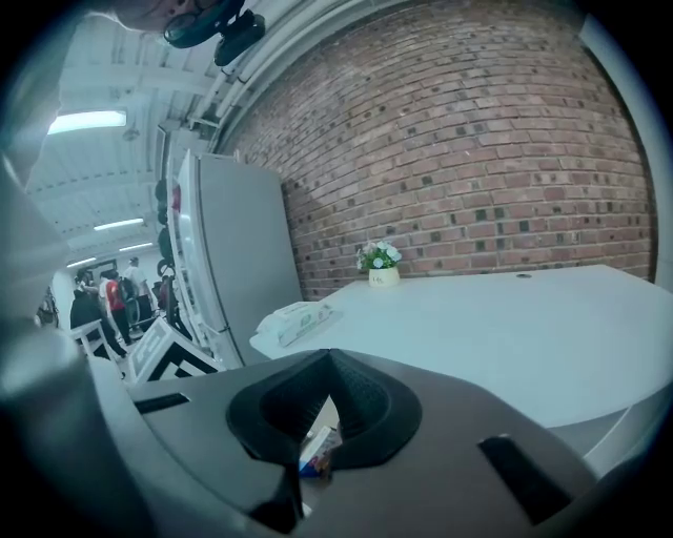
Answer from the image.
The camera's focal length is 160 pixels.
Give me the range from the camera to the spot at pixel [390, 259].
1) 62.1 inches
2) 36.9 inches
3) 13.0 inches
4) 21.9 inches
4
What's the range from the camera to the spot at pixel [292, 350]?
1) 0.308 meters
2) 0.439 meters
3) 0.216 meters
1
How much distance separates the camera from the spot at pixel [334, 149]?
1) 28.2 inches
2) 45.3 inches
1
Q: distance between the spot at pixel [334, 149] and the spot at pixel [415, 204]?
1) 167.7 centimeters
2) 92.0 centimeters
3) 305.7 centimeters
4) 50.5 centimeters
4
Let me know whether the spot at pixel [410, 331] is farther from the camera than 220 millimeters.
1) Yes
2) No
1
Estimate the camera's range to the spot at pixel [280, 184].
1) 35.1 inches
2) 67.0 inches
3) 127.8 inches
1
